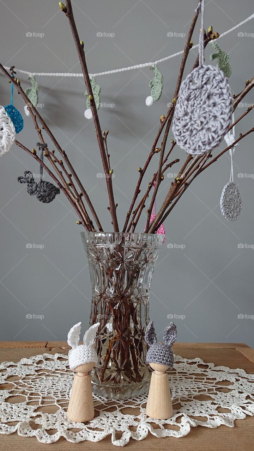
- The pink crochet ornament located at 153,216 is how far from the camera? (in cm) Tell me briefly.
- Maybe 71.8 cm.
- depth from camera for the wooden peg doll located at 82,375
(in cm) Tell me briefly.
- Depth: 53.3 cm.
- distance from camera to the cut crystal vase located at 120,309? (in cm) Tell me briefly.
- Estimated at 58.0 cm.
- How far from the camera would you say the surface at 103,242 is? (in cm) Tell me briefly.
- Estimated at 57.1 cm.
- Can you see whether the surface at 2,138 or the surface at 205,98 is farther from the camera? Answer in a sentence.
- The surface at 2,138 is more distant.
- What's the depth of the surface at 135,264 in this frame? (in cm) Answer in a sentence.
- The camera is 58.1 cm from the surface at 135,264.
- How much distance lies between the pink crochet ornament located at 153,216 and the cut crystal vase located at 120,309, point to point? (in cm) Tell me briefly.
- Around 18.0 cm, point to point.
